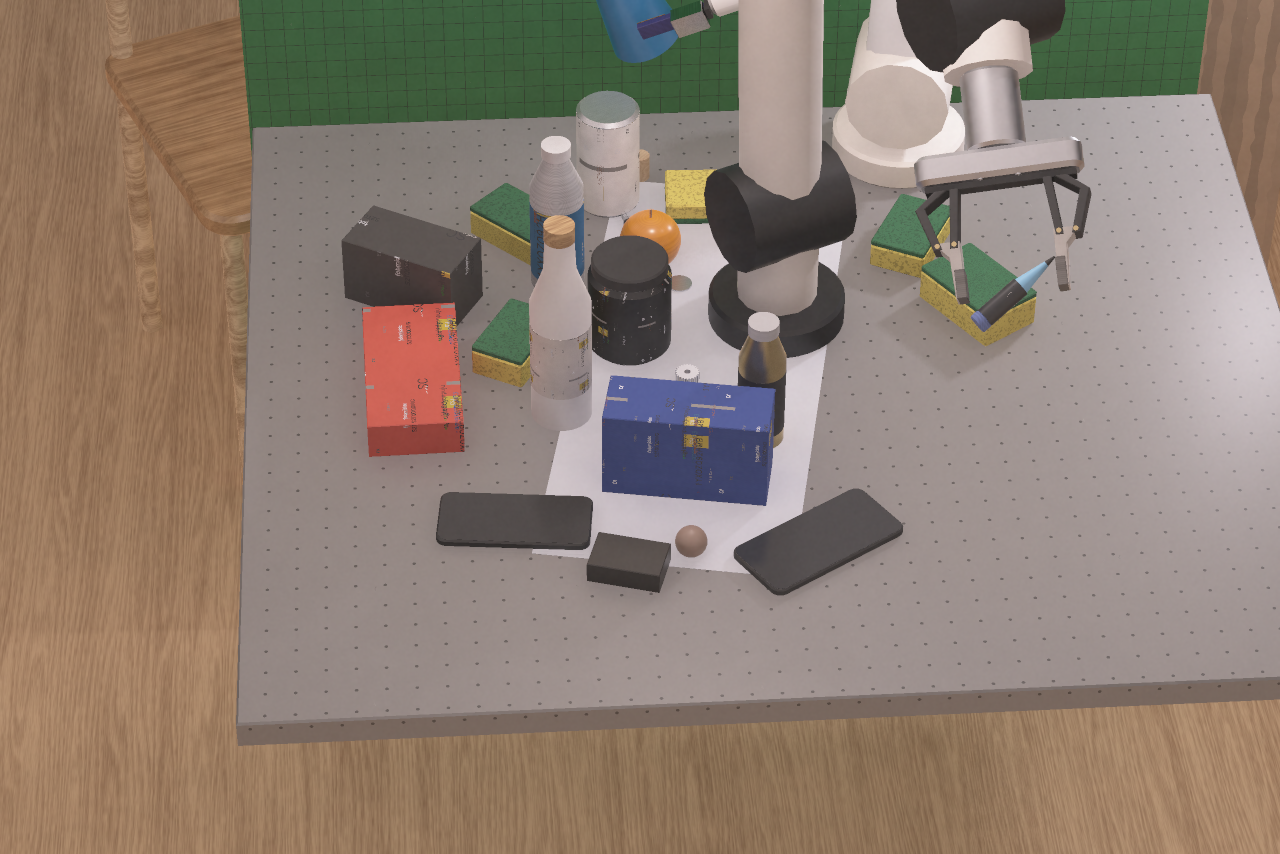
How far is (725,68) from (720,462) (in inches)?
29.19

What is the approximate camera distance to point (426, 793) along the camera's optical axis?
4266 mm

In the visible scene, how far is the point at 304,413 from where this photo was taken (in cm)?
349.3

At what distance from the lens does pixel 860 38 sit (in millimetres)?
3769

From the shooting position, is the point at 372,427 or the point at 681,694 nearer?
the point at 681,694

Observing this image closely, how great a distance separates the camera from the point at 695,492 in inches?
133.48

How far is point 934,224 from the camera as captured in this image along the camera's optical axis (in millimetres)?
3674

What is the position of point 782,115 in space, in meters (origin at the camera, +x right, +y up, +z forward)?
(0.137, 0.299, 3.402)

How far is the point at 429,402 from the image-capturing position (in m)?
3.445

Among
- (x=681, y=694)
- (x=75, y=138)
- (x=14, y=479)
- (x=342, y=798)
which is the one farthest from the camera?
(x=75, y=138)

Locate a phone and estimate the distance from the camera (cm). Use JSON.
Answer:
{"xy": [514, 521], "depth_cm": 336.1}

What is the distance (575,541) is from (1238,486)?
2.111 feet

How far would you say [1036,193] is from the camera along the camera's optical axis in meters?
3.769

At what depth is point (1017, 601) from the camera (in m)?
3.293

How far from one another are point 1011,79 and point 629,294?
0.508m

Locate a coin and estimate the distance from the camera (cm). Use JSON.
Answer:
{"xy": [681, 283], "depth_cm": 364.7}

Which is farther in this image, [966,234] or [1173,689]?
[966,234]

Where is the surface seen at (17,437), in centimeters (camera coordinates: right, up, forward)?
(-83.5, -1.4, 475.7)

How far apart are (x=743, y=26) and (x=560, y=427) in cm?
43.2
